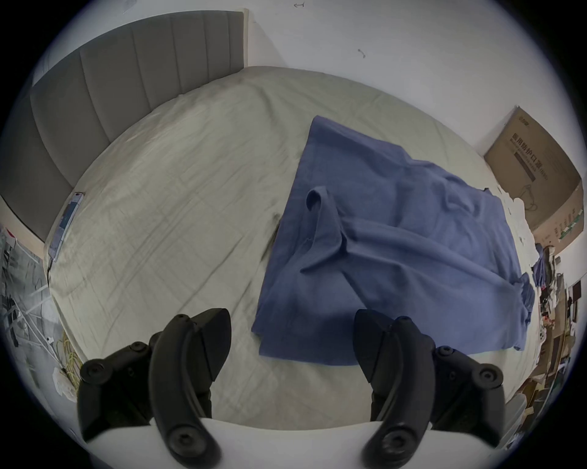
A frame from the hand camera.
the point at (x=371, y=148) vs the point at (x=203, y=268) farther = The point at (x=371, y=148)
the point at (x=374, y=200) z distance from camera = 191 mm
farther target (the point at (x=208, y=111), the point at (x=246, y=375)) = The point at (x=208, y=111)
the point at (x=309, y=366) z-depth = 111 mm
